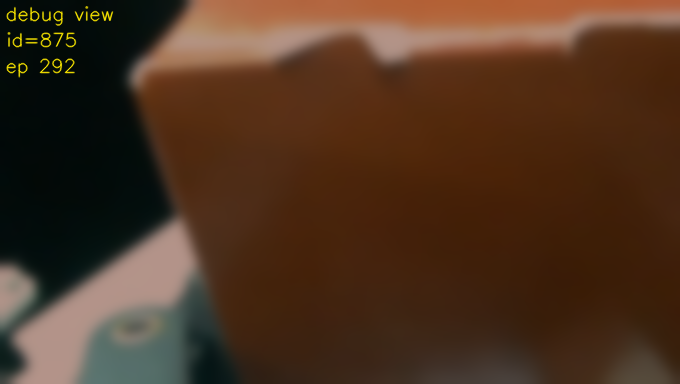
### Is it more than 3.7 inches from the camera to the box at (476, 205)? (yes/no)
No

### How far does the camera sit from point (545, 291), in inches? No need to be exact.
2 inches

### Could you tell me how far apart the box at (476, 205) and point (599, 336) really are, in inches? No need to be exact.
1 inch

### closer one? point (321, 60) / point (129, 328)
Point (321, 60)

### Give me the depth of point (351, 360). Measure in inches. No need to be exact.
3 inches

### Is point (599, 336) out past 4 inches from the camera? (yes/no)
No

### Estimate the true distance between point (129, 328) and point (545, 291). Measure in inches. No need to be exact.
2 inches

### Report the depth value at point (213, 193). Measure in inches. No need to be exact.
2 inches

